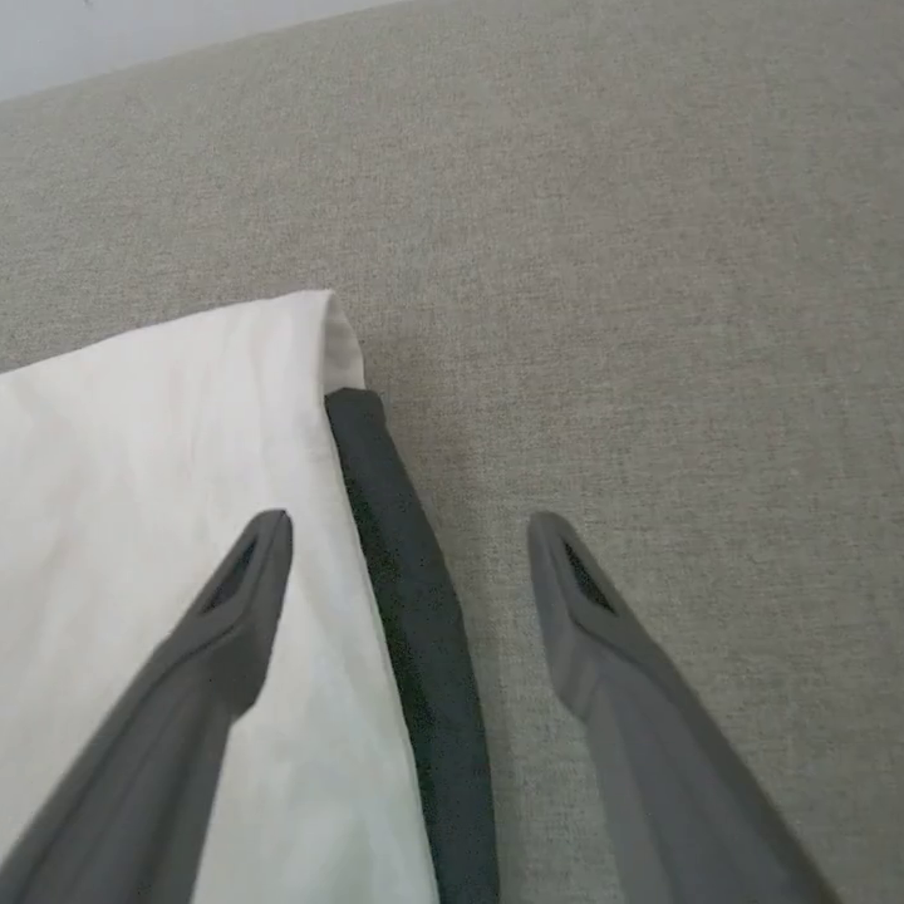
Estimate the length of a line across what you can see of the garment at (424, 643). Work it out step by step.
Real size: about 1.9 cm
Endpoints: (390, 651), (464, 634)
Size in the image = sqrt((464 - 390)^2 + (651 - 634)^2) = 76 px
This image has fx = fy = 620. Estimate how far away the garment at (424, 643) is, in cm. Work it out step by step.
Depth = focal length * real size / size in the image = 620 * 1.9 / 76 = 15.5 cm
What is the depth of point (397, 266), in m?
0.228
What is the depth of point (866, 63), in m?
0.244
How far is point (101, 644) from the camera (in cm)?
18.1
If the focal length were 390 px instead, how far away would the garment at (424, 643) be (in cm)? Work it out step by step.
Depth = focal length * real size / size in the image = 390 * 1.9 / 76 = 9.8 cm
